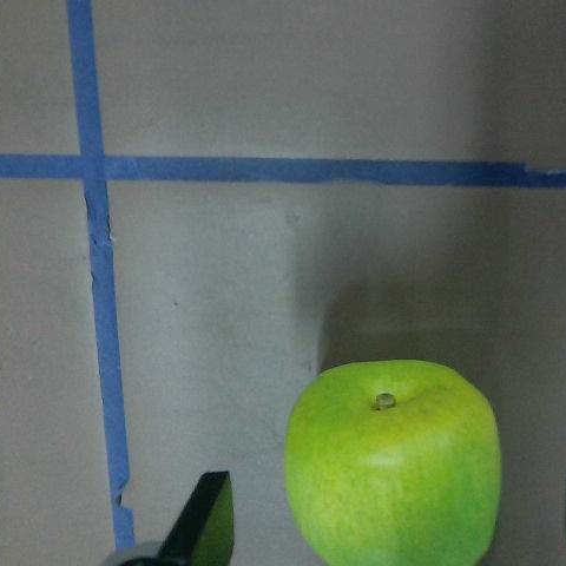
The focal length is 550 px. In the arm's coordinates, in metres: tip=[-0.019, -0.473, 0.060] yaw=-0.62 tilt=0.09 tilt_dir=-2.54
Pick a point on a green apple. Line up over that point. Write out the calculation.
Green apple: pixel (393, 474)
Going straight down, the gripper lands at: (393, 450)
Error right in the picture ≈ 0.000 m
Error up in the picture ≈ -0.006 m
Picture right, in the arm's axes = (cos(yaw), sin(yaw)) = (cos(-0.62), sin(-0.62)) = (0.814, -0.581)
Picture up, in the arm's axes = (-sin(yaw), cos(yaw)) = (0.581, 0.814)
Move = error right * picture right + error up * picture up = 0.000 * (0.814, -0.581) + (-0.006) * (0.581, 0.814) = (-0.003, -0.005) m
Target = tip + move = (-0.019, -0.473) + (-0.003, -0.005) = (-0.022, -0.478) m
Distance to move = sqrt((-0.003)^2 + (-0.005)^2) = 0.006 m
Lined up before moving (within 0.02 m)? 0.006 < 0.02, so yes
